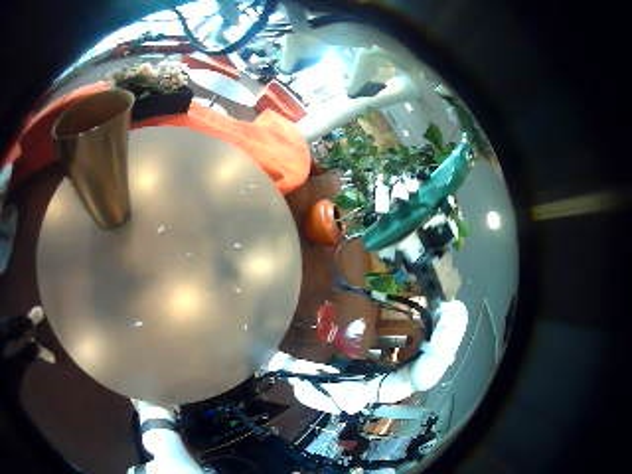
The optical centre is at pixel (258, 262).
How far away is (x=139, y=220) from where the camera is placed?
0.951 feet

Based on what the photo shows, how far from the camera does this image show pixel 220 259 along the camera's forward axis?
1.375 feet

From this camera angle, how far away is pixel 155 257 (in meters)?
0.308

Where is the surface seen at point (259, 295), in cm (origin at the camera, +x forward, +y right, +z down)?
(49.2, 1.1, 10.9)

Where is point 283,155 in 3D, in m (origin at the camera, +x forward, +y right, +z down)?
(1.393, 0.297, -1.197)

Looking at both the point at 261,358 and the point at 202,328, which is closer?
the point at 202,328

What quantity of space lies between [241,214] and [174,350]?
0.455 meters

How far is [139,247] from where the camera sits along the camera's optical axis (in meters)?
0.286

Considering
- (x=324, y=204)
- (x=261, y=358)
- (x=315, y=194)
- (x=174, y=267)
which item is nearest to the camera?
(x=174, y=267)

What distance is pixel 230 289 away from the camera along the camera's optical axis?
426 millimetres

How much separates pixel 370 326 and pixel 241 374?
6363mm

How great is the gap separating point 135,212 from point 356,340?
71.25 inches

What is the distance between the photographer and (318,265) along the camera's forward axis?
7.429ft

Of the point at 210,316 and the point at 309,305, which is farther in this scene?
the point at 309,305

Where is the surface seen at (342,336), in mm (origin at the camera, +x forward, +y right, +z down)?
(1291, 888, 763)

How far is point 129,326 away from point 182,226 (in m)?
0.280

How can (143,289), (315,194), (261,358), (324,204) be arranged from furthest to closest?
(315,194) → (324,204) → (261,358) → (143,289)

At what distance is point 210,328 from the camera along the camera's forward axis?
0.369 metres

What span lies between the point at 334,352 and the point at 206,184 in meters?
3.241

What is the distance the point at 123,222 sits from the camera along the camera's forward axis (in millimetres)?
265

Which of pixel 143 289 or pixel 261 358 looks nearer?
pixel 143 289

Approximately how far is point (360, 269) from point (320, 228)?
133.48 inches

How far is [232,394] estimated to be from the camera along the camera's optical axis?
0.443 meters
